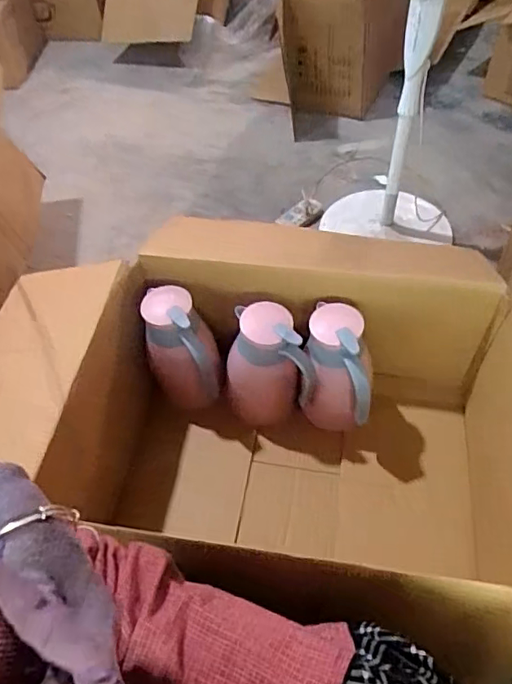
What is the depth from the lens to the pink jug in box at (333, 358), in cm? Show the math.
Edges: (340, 302), (335, 431)
Actual span parallel to the image plane ≈ 23.0 cm
Span in the image = √((340 - 335)² + (431 - 302)²) = 129 px
Focal length ≈ 530 px
Depth = focal length × actual span / span in the image = 530 × 23.0 / 129 = 94.5 cm
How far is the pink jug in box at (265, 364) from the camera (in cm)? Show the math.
Edges: (270, 301), (270, 425)
Actual span parallel to the image plane ≈ 22.1 cm
Span in the image = 425 - 301 = 124 px
Depth = focal length × actual span / span in the image = 530 × 22.1 / 124 = 94.5 cm
